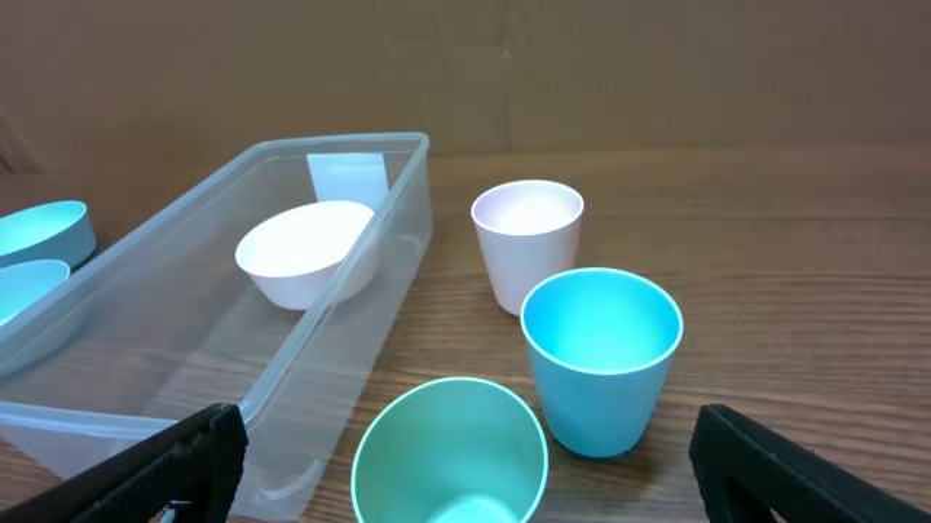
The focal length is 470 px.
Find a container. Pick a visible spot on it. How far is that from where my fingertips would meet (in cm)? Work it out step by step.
Where the fingertips would meet: at (460, 432), depth ≈ 9.5 cm
Container: at (156, 339), depth ≈ 34.8 cm
Forward = object depth - fingertip depth = 34.8 - 9.5 = 25.3 cm
Right of the fingertips ≈ -22.7 cm
Down from the fingertips ≈ 2.5 cm
Straight-line distance = √(forward² + right² + down²) = √(25.3² + (-22.7)² + 2.5²) = 34.1 cm
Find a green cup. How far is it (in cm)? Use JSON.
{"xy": [451, 465], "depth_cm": 23.0}
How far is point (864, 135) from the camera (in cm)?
51.9
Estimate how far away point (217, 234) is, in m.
0.409
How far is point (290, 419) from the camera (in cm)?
22.6
